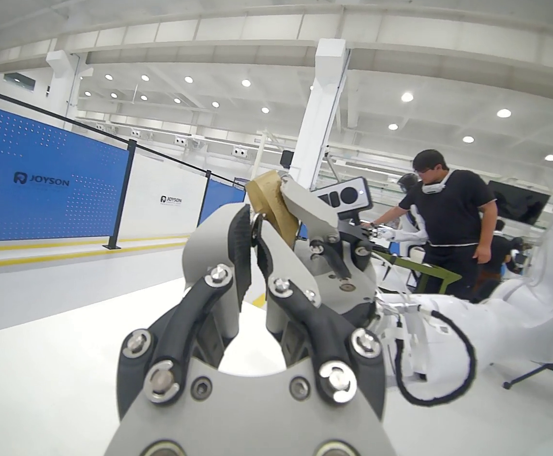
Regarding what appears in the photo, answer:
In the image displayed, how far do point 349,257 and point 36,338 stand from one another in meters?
0.493

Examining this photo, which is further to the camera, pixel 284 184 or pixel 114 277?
pixel 114 277

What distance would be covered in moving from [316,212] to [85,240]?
2.662 metres

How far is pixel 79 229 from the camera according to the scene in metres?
1.935

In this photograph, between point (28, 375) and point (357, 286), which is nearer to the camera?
point (357, 286)

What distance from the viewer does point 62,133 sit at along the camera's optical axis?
1.596 metres

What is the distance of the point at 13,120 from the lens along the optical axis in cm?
128.3

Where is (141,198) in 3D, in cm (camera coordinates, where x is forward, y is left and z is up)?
(251.3, 153.6, 33.8)

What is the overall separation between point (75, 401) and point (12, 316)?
52.40 inches

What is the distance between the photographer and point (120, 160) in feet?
6.997

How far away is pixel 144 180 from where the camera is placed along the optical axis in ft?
8.129

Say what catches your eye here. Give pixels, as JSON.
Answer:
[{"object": "key", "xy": [256, 220]}]

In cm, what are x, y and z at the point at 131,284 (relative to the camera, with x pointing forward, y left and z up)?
(172.2, 114.2, -44.7)

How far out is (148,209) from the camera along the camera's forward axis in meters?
2.654

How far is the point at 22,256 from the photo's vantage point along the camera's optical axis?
1506 millimetres

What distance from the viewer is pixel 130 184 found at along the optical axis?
2324mm

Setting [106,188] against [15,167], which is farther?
[106,188]

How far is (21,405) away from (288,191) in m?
0.403
